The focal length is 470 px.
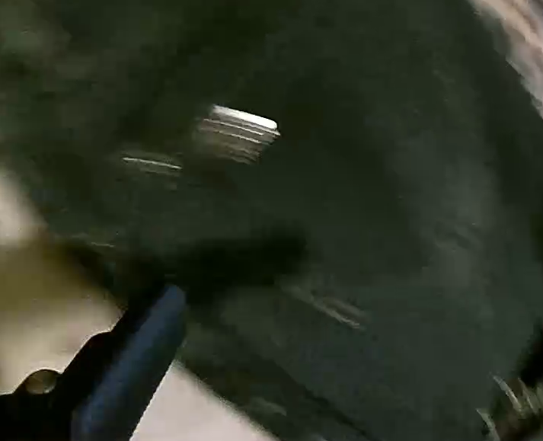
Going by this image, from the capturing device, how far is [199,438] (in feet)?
0.649

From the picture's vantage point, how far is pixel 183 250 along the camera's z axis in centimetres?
17.9

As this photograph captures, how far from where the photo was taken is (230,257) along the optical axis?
0.610 feet

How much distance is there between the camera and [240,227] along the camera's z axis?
187 mm

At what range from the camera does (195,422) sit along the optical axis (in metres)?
0.197
